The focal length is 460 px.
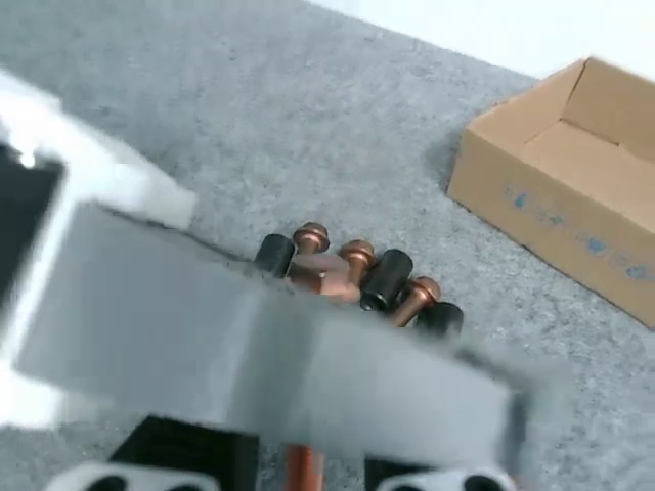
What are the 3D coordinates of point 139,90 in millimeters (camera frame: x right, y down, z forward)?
(-154, -119, 356)

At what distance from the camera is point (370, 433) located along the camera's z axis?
2.70 inches

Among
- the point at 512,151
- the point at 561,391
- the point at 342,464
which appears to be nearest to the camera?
the point at 342,464

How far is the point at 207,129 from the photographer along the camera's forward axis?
0.324 m

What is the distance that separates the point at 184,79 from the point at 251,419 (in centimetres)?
36.2

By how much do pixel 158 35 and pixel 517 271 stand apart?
373 mm

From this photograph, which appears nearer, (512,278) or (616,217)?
(616,217)

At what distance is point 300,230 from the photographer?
24.8 centimetres

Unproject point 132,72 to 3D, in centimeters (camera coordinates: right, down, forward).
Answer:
(-16.8, -14.0, 37.4)

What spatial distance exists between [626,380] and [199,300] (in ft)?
0.719

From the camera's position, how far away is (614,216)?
0.218m

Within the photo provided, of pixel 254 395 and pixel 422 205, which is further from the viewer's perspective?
pixel 422 205

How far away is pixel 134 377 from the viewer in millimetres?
65

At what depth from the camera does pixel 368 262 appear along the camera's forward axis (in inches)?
9.43

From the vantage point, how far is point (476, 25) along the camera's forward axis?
0.415 metres

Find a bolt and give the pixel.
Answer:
(299, 463)

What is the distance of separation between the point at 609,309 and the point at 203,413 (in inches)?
9.37

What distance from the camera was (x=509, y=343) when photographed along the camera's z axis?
223 mm
